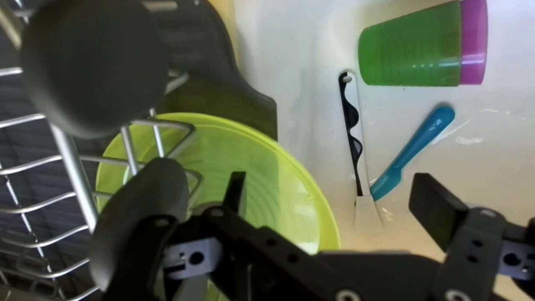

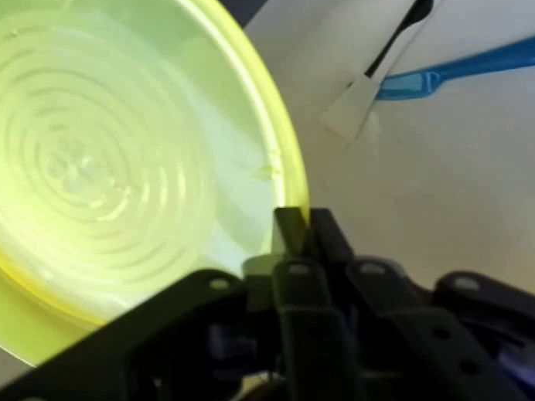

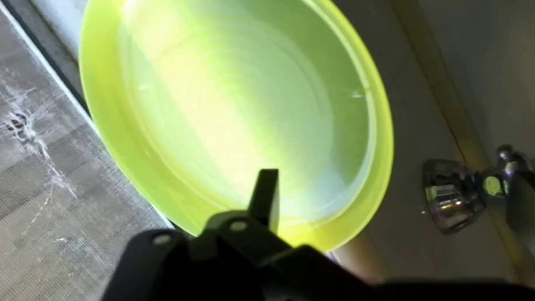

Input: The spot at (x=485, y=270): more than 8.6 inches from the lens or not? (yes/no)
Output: yes
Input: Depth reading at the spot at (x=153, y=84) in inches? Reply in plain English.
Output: From the lens, the spot at (x=153, y=84) is about 8.8 inches away.
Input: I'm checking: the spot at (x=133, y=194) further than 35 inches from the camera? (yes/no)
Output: no
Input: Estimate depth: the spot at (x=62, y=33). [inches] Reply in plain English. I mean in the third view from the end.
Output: The depth at the spot at (x=62, y=33) is 2.9 inches.
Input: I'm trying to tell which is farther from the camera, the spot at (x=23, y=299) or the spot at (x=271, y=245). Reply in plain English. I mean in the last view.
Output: Of the two, the spot at (x=23, y=299) and the spot at (x=271, y=245), the farther is the spot at (x=23, y=299).
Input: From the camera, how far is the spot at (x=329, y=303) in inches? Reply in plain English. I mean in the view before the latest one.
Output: The distance between the lens and the spot at (x=329, y=303) is 4.5 inches.
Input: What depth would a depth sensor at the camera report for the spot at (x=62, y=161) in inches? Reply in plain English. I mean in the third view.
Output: The depth of the spot at (x=62, y=161) is 13.0 inches.
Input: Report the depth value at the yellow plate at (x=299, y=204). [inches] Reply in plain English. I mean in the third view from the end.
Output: The yellow plate at (x=299, y=204) has a depth from the camera of 8.2 inches.
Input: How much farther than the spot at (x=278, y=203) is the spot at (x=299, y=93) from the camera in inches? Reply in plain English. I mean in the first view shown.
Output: Behind the spot at (x=278, y=203), at a greater camera distance, sits the spot at (x=299, y=93), by 6.4 inches.
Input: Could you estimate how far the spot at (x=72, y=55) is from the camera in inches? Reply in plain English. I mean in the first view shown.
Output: The camera's distance to the spot at (x=72, y=55) comes out to 3.0 inches.
